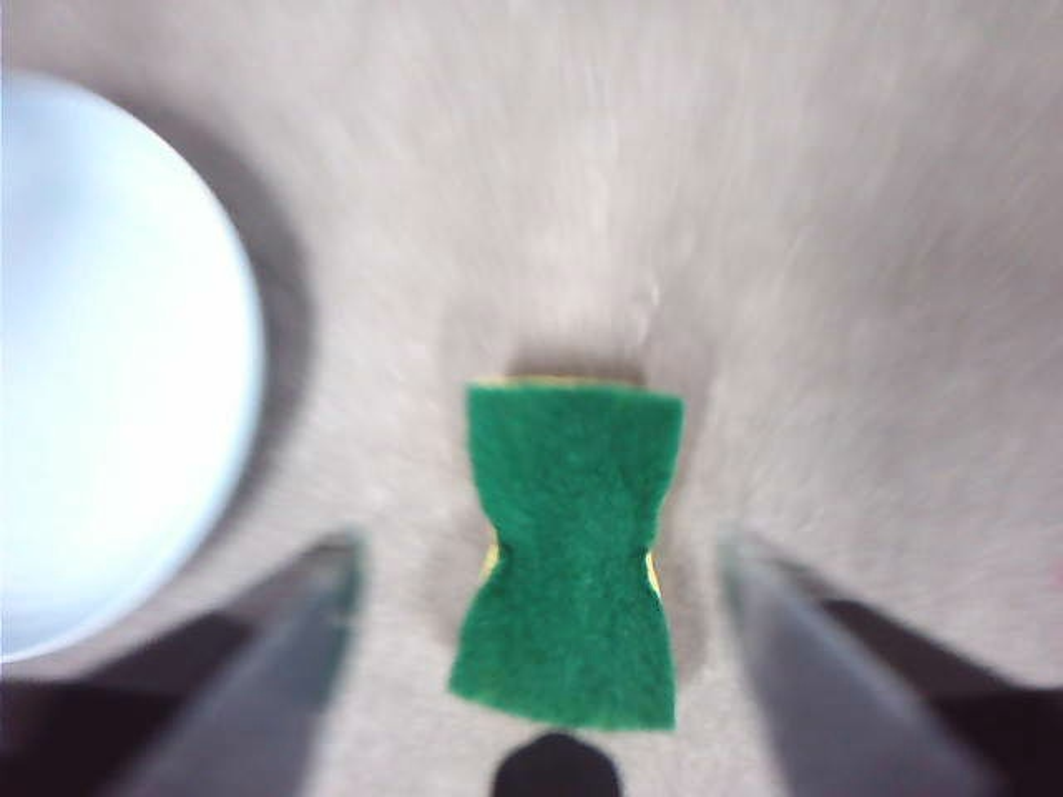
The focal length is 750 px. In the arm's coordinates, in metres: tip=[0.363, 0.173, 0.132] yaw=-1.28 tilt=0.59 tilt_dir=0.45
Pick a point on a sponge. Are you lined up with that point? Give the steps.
Sponge: at (573, 550)
Going straight down, the gripper lands at: (570, 546)
Offset right in the picture ≈ 0.001 m
Offset up in the picture ≈ -0.001 m
Picture right, in the arm's axes = (cos(yaw), sin(yaw)) = (cos(-1.28), sin(-1.28)) = (0.287, -0.958)
Picture up, in the arm's axes = (-sin(yaw), cos(yaw)) = (0.958, 0.287)
Move = offset right × picture right + offset up × picture up = 0.001 × (0.287, -0.958) + (-0.001) × (0.958, 0.287) = (-0.001, -0.001) m
New position = tip + move = (0.363, 0.173) + (-0.001, -0.001) = (0.362, 0.172) m
Length of the move = √((-0.001)² + (-0.001)²) = 0.001 m
Lined up (within 0.02 m)? 0.001 < 0.02, so yes
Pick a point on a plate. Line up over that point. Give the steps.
Plate: at (100, 367)
Going straight down, the gripper lands at: (570, 546)
Offset right in the picture ≈ -0.172 m
Offset up in the picture ≈ 0.061 m
Picture right, in the arm's axes = (cos(yaw), sin(yaw)) = (cos(-1.28), sin(-1.28)) = (0.287, -0.958)
Picture up, in the arm's axes = (-sin(yaw), cos(yaw)) = (0.958, 0.287)
Move = offset right × picture right + offset up × picture up = -0.172 × (0.287, -0.958) + 0.061 × (0.958, 0.287) = (0.009, 0.182) m
New position = tip + move = (0.363, 0.173) + (0.009, 0.182) = (0.372, 0.355) m
Length of the move = √(0.009² + 0.182²) = 0.182 m
Already lined up (within 0.02 m)? 0.182 ≥ 0.02, so no
